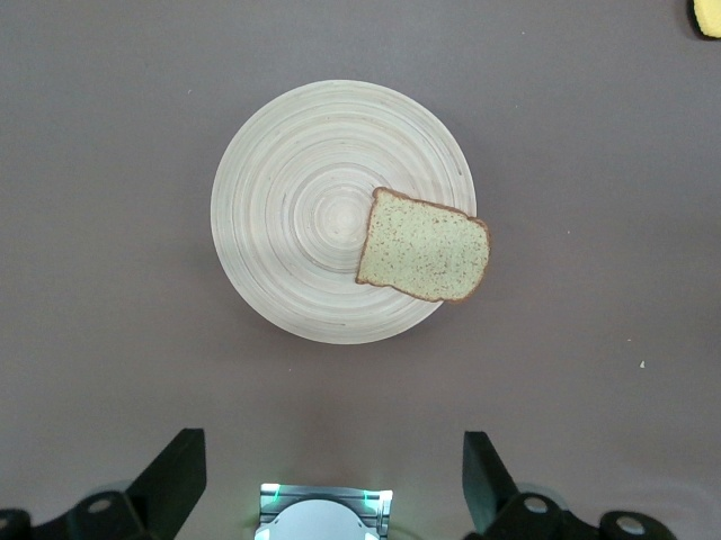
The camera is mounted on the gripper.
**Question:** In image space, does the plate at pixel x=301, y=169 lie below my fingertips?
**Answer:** No

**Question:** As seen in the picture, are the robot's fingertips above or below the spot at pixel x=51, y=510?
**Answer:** Above

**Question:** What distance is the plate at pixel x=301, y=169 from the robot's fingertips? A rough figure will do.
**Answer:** 38 cm

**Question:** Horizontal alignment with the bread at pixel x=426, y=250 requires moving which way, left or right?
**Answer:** Right

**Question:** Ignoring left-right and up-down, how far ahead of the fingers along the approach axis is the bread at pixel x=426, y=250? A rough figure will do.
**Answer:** 33 cm

